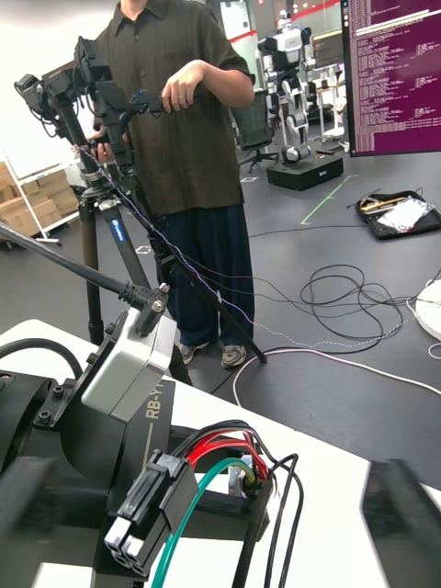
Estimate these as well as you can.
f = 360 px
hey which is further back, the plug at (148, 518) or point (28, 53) point (28, 53)
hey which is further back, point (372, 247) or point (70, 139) point (372, 247)
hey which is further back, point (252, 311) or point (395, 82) point (252, 311)
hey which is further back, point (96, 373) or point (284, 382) point (284, 382)
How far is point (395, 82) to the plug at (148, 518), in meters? 1.55 m
